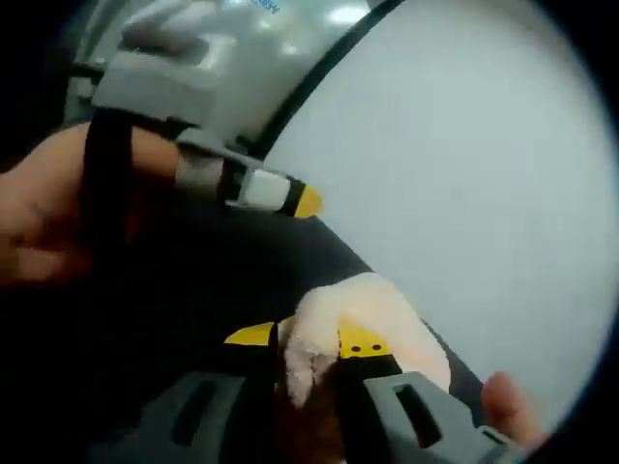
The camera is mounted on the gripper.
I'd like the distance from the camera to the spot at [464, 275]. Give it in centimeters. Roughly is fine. Roughly 41cm
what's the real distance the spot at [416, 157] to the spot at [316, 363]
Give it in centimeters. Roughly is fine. Roughly 58cm
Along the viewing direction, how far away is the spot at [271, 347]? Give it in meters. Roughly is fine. Roughly 0.08m
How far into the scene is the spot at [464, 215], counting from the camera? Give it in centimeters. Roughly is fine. Roughly 42cm
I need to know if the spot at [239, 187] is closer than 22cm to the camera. Yes
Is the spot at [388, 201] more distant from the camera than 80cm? No
